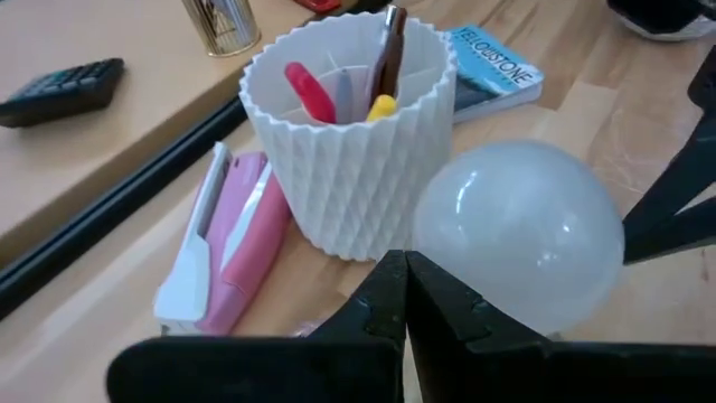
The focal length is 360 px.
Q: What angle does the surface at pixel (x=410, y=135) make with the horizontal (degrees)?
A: ~88 degrees.
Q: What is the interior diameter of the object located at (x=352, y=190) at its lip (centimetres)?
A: ~10.9 centimeters.
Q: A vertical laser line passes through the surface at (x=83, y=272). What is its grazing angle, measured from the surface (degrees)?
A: ~90 degrees.
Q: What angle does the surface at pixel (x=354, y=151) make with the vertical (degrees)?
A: ~3 degrees.
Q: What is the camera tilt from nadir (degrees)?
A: ~40 degrees.
